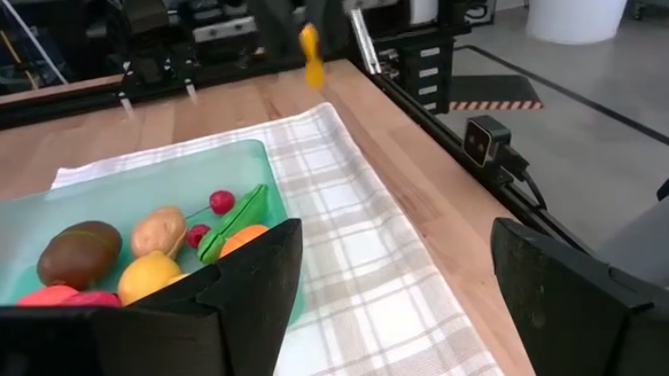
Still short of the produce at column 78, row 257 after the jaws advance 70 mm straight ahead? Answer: Yes
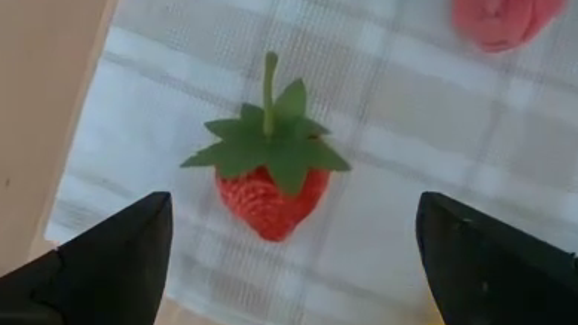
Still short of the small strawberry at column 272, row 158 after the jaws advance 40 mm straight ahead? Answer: No
